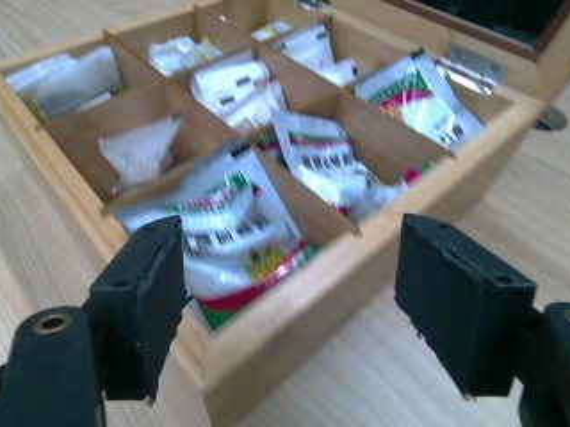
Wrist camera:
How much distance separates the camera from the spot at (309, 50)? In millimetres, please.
Its depth is about 267 millimetres.

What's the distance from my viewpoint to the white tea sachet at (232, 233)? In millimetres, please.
Approximately 159 millimetres.

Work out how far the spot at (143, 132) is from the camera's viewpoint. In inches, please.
Roughly 8.3 inches from the viewpoint.

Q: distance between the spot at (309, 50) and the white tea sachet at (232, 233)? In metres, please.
roughly 0.166 metres

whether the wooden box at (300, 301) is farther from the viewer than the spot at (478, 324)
Yes

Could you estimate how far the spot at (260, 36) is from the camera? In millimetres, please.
307 millimetres from the camera.

